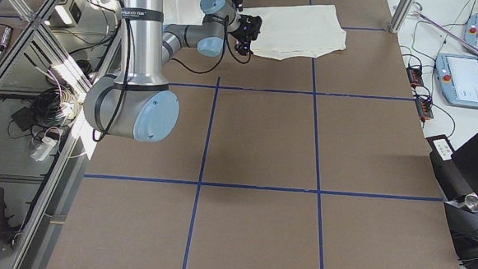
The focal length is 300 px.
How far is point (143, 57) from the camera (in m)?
0.642
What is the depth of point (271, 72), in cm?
129.4
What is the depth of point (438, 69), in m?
1.411
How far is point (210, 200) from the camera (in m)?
0.987
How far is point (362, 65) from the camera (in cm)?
131.7
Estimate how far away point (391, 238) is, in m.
0.924
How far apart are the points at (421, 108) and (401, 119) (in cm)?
18.4
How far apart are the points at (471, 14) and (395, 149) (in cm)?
108.1
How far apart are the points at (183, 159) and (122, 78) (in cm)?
49.6
